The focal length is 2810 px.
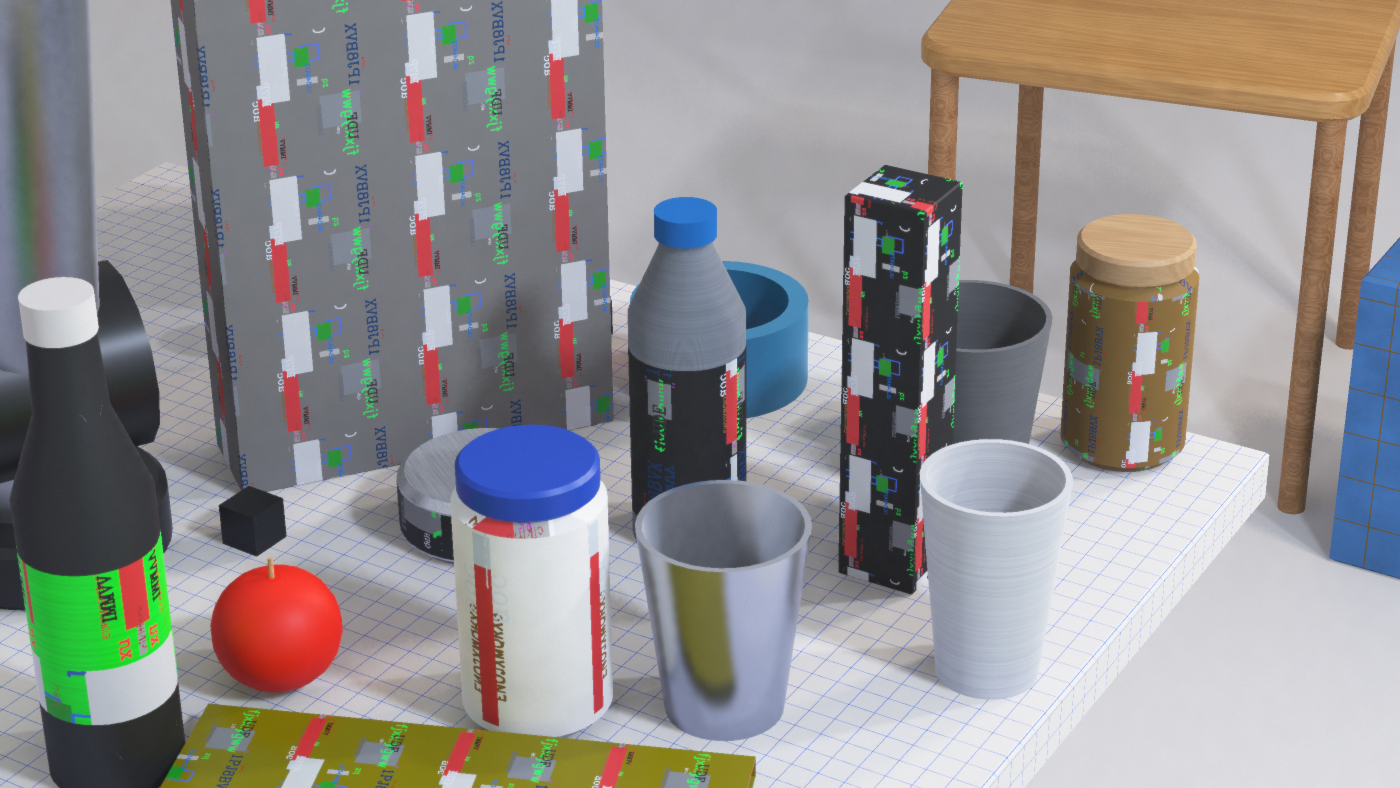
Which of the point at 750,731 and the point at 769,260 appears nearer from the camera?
the point at 750,731

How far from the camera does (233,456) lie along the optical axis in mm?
1453

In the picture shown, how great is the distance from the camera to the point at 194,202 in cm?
141.8

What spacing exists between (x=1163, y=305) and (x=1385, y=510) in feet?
4.57

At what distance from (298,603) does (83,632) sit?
0.12 metres

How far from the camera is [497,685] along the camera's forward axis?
1.24 m

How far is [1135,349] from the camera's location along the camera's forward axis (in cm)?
141.9

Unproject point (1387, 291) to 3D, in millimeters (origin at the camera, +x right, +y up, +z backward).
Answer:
(641, 96, -2624)

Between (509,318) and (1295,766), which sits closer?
(509,318)

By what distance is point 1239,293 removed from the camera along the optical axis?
3.30 metres

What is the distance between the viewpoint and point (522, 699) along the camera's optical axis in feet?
4.06

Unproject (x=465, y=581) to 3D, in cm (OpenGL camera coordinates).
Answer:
(-10.2, -8.2, -122.5)

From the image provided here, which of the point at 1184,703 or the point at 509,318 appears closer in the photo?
the point at 509,318

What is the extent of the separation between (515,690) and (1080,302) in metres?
0.38

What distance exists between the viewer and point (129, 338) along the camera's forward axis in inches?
52.60

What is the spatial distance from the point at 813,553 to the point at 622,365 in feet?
0.73

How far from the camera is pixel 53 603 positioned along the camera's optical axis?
1.18 metres
